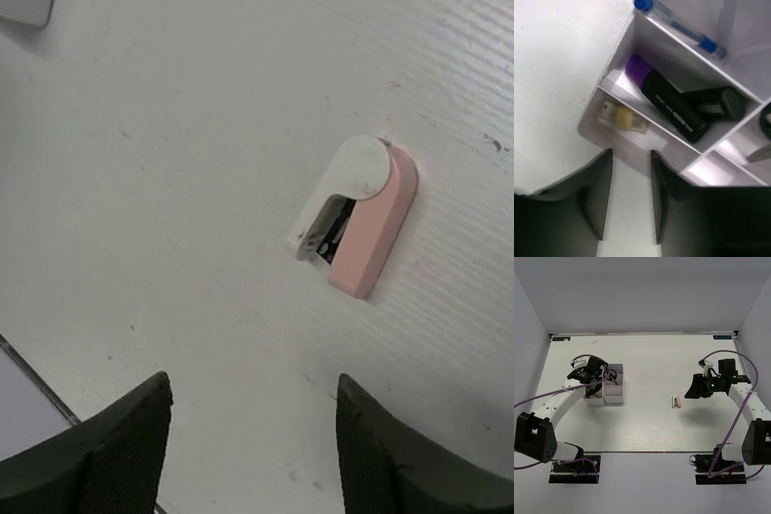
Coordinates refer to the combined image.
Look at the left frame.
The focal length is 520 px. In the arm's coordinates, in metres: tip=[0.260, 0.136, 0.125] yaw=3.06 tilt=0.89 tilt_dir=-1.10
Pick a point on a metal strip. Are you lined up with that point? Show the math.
Metal strip: pixel (37, 380)
Spot straight below the gripper: (393, 329)
Offset right in the image ≈ -0.295 m
Offset up in the image ≈ -0.072 m
Image right, in the arm's axes = (cos(yaw), sin(yaw)) = (cos(3.06), sin(3.06)) = (-0.997, 0.082)
Image up, in the arm's axes = (-sin(yaw), cos(yaw)) = (-0.082, -0.997)
Move = offset right · image right + offset up · image up = -0.295 · (-0.997, 0.082) + (-0.072) · (-0.082, -0.997) = (0.300, 0.048) m
Goal = tip + move = (0.260, 0.136) + (0.300, 0.048) = (0.560, 0.184) m
Length of the move = √(0.300² + 0.048²) = 0.304 m
Lined up (within 0.02 m)? 0.304 ≥ 0.02, so no
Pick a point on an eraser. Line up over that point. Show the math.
Eraser: pixel (355, 215)
Spot straight below the gripper: (393, 329)
Offset right in the image ≈ -0.009 m
Offset up in the image ≈ 0.051 m
Image right, in the arm's axes = (cos(yaw), sin(yaw)) = (cos(3.06), sin(3.06)) = (-0.997, 0.082)
Image up, in the arm's axes = (-sin(yaw), cos(yaw)) = (-0.082, -0.997)
Move = offset right · image right + offset up · image up = -0.009 · (-0.997, 0.082) + 0.051 · (-0.082, -0.997) = (0.005, -0.052) m
Goal = tip + move = (0.260, 0.136) + (0.005, -0.052) = (0.265, 0.084) m
Length of the move = √(0.005² + (-0.052)²) = 0.052 m
Lined up already (within 0.02 m)? 0.052 ≥ 0.02, so no
